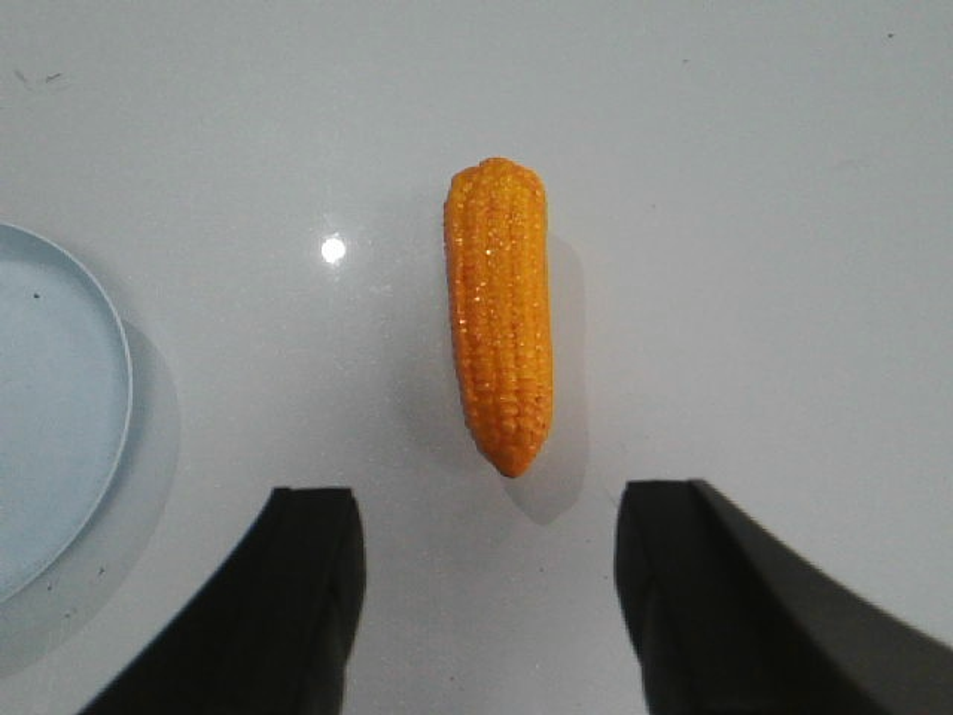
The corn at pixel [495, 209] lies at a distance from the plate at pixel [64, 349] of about 0.219 metres.
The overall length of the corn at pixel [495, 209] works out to 0.135 metres.
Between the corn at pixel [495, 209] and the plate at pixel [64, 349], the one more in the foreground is the corn.
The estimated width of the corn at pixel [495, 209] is 0.040 metres.
